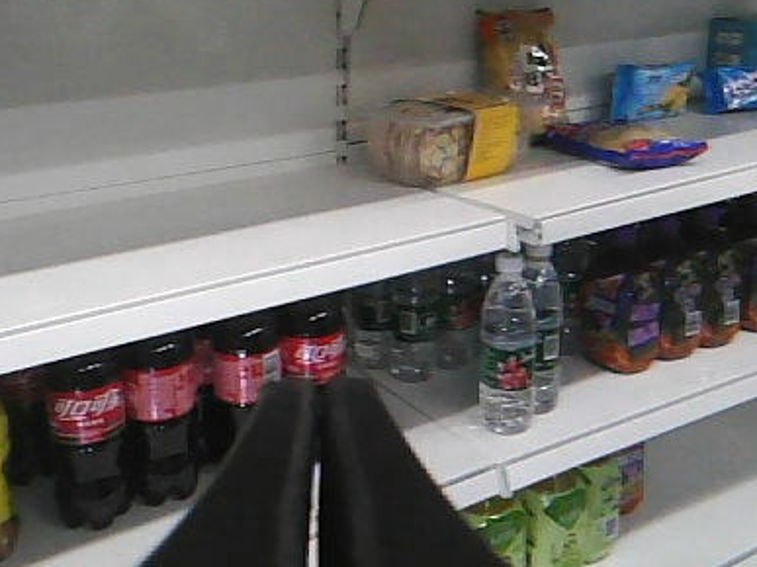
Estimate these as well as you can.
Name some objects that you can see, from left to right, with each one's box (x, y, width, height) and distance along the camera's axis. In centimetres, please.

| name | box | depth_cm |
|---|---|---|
| dark cola bottle | [45, 352, 86, 178] | 96.6 |
| dark cola bottle | [123, 330, 77, 174] | 100.2 |
| dark cola bottle | [203, 311, 79, 150] | 104.2 |
| red bottle | [280, 295, 66, 88] | 107.3 |
| packaged bread loaf | [368, 92, 152, 94] | 112.7 |
| clear water bottle | [389, 270, 51, 113] | 132.6 |
| clear water bottle | [436, 260, 45, 110] | 135.6 |
| clear water bottle | [479, 252, 57, 182] | 114.5 |
| clear water bottle | [524, 244, 39, 170] | 116.3 |
| blue snack bag | [610, 63, 84, 58] | 146.5 |

